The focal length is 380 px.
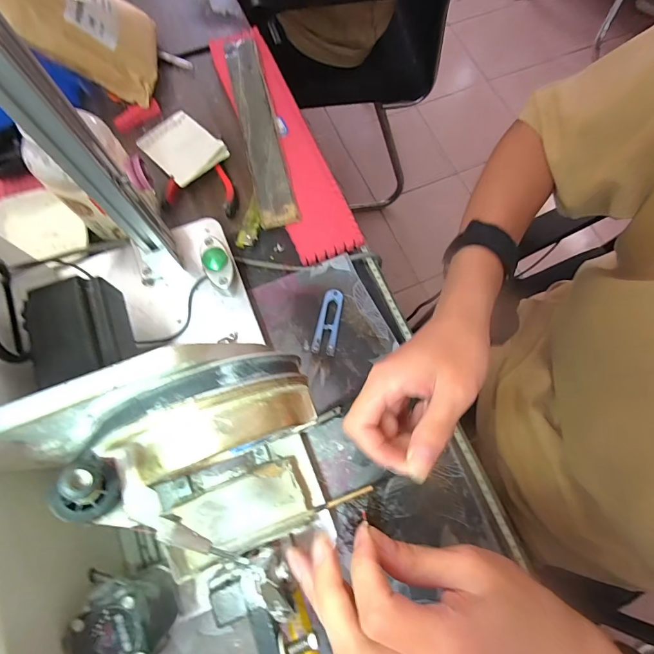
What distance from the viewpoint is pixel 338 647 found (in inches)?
6.63

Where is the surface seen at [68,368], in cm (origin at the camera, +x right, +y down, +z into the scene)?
(-17.8, 2.9, 26.0)

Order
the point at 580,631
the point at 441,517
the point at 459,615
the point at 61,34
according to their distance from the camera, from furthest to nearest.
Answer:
1. the point at 61,34
2. the point at 441,517
3. the point at 580,631
4. the point at 459,615

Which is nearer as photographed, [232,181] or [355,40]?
[232,181]

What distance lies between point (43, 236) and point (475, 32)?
161.0 centimetres

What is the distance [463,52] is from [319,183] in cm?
132.0

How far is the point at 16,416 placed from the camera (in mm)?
167

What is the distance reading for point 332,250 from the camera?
16.37 inches

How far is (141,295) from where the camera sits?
388 millimetres

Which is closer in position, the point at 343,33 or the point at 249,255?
the point at 249,255

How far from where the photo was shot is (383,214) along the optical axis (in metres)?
1.211

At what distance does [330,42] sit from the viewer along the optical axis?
27.03 inches

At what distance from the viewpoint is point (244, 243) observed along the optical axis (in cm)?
41.4

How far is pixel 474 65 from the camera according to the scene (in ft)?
4.384

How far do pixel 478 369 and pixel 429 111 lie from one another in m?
1.400

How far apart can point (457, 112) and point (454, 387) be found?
145.3 cm

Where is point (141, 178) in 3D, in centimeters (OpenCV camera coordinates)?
(-13.4, -10.7, 27.3)

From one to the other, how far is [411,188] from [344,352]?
0.997 meters

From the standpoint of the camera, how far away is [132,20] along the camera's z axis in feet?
1.471

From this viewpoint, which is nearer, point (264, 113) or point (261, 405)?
point (261, 405)

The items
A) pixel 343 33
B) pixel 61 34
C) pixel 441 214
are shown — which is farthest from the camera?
pixel 441 214

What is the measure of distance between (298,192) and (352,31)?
46.0cm

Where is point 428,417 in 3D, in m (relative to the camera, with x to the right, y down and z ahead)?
(0.063, 0.056, 0.234)
